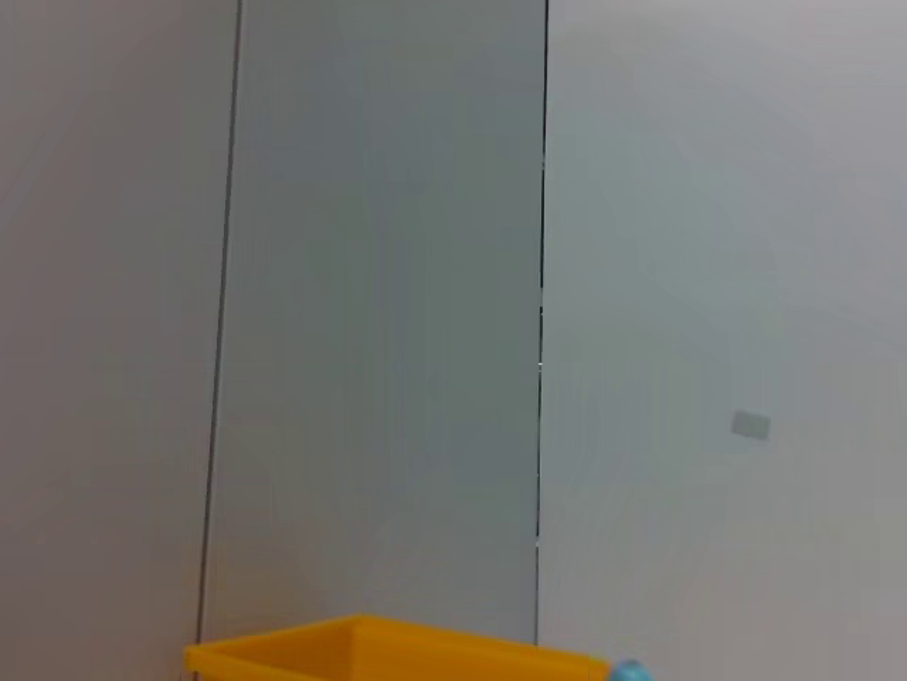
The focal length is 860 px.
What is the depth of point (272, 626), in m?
0.55
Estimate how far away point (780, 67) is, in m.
0.76
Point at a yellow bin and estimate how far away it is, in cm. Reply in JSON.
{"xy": [355, 649], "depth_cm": 56.2}
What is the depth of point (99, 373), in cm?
45.7
